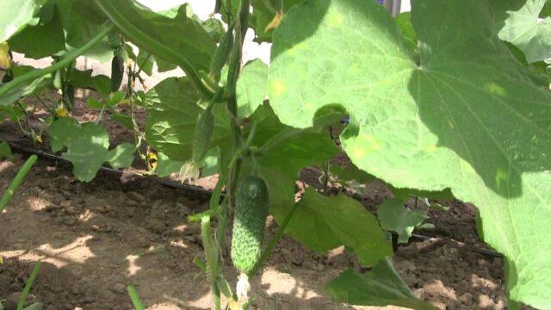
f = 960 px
sensor-to-hanging cucumber at <249, 228> distance - 93 cm
deeper of the black drip irrigation hose at <202, 189> and the plant stem at <274, 240> - the black drip irrigation hose
the cucumber leaf at <178, 118> depth value - 110 cm
measured distance the hanging cucumber at <249, 228> to the black drip irrigation hose at <202, 189> - 81 cm
camera range to the point at <391, 159> - 81 cm
distance from camera to the point at <275, 89> - 85 cm
the point at <316, 91> z-depth - 85 cm
